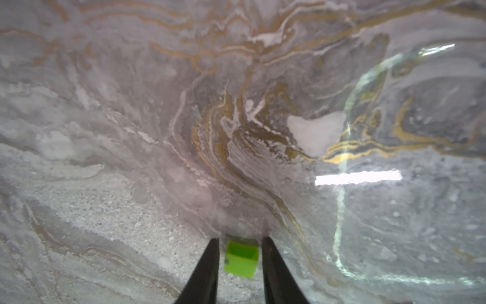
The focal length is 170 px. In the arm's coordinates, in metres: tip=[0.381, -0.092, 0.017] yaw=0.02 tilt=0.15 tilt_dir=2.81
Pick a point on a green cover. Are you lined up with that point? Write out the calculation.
Green cover: pixel (241, 259)
Going straight down, the gripper lands at: (241, 245)
Offset right in the image ≈ 0.000 m
Offset up in the image ≈ -0.005 m
Image right, in the arm's axes = (cos(yaw), sin(yaw)) = (cos(0.02), sin(0.02)) = (1.000, 0.020)
Image up, in the arm's axes = (-sin(yaw), cos(yaw)) = (-0.020, 1.000)
Move = offset right × image right + offset up × image up = 0.000 × (1.000, 0.020) + (-0.005) × (-0.020, 1.000) = (0.000, -0.005) m
New position = tip + move = (0.381, -0.092) + (0.000, -0.005) = (0.381, -0.097) m
Distance to move = √(0.000² + (-0.005)²) = 0.005 m
Lined up (within 0.02 m)? 0.005 < 0.02, so yes
